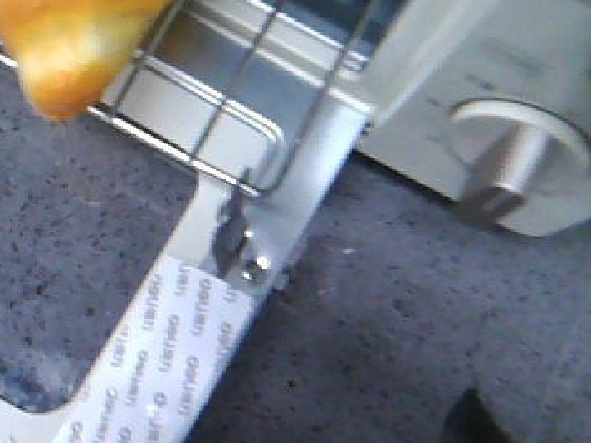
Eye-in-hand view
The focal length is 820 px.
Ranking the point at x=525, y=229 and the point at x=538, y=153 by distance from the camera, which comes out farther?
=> point at x=525, y=229
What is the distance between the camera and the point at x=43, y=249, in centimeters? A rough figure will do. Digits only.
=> 26
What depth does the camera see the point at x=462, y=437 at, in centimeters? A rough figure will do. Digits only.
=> 11
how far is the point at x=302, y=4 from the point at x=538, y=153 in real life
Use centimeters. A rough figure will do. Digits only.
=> 9
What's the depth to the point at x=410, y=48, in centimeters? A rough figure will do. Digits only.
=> 21
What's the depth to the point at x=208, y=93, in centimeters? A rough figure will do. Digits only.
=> 24
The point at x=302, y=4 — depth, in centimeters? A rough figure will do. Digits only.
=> 25
